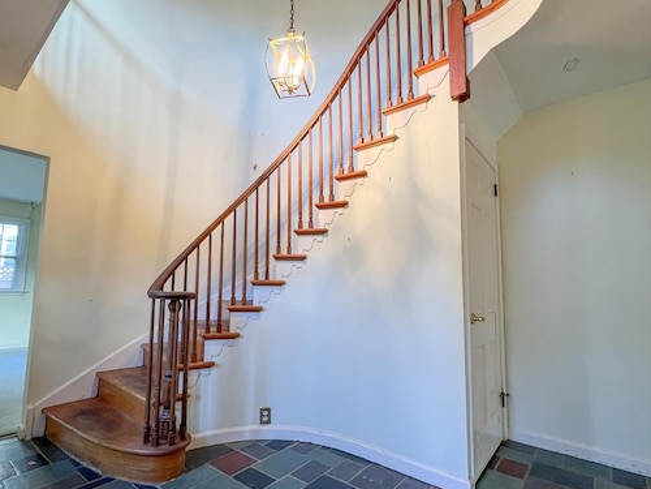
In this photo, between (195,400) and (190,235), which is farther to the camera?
(190,235)

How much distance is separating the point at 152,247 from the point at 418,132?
247cm

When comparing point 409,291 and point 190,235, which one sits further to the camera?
point 190,235

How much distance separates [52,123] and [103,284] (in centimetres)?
131

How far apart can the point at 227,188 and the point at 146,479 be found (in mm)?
2537

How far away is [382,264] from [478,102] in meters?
1.22

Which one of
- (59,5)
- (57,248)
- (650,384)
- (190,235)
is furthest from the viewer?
(190,235)

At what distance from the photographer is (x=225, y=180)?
3.57 m

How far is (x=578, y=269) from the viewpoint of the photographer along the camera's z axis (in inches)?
97.8

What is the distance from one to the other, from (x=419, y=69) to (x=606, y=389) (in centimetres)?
239

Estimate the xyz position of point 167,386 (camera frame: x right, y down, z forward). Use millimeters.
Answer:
(-973, 870, 2065)

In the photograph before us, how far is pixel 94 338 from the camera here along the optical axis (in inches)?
109

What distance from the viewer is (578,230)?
250cm

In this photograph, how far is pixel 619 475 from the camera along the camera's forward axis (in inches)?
85.3

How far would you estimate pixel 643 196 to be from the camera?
2313mm

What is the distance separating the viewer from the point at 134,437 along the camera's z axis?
6.86 ft

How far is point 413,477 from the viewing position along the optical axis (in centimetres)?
203

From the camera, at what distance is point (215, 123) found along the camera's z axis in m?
3.56

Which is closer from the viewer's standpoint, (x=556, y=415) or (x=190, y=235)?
(x=556, y=415)

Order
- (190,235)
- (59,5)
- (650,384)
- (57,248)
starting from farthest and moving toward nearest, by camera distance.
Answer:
(190,235), (57,248), (650,384), (59,5)

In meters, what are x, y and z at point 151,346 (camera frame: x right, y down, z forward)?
(-1.03, 0.60, 1.99)

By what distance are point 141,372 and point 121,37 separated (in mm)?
2954

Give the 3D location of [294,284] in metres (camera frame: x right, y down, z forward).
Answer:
(-0.24, 0.30, 2.58)
